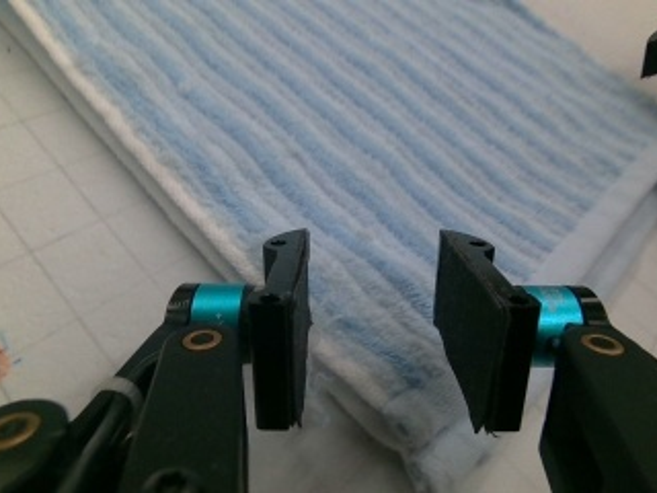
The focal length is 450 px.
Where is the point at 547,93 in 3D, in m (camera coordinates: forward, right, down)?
(0.233, 0.115, -0.081)

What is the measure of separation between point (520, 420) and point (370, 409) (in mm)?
46

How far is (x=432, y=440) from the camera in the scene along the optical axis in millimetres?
110

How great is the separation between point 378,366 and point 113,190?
0.304ft

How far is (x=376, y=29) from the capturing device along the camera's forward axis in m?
0.233

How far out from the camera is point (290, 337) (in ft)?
0.237

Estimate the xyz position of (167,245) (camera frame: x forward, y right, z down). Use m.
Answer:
(0.126, -0.046, 0.000)

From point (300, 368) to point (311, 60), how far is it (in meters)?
0.160

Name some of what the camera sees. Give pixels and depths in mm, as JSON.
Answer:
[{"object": "towel", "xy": [389, 155], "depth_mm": 175}]

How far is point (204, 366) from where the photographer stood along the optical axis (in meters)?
0.063

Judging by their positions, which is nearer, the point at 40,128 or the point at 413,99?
the point at 40,128

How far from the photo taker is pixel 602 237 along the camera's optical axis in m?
0.179

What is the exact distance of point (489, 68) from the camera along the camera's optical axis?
234 millimetres

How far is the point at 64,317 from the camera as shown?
10.7cm

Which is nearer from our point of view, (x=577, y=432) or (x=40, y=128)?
(x=577, y=432)

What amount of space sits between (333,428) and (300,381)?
0.036m

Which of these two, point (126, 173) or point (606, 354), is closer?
point (606, 354)

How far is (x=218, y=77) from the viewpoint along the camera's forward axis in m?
0.177
